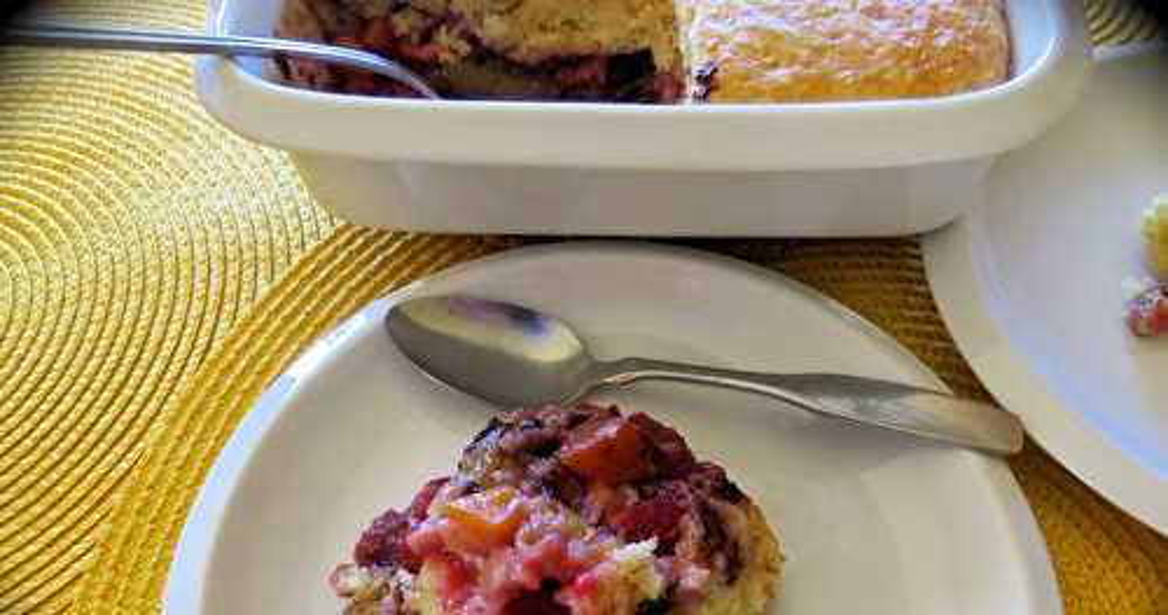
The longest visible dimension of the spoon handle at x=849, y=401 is eleven centimetres.
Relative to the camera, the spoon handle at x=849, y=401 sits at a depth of forty-six centimetres.
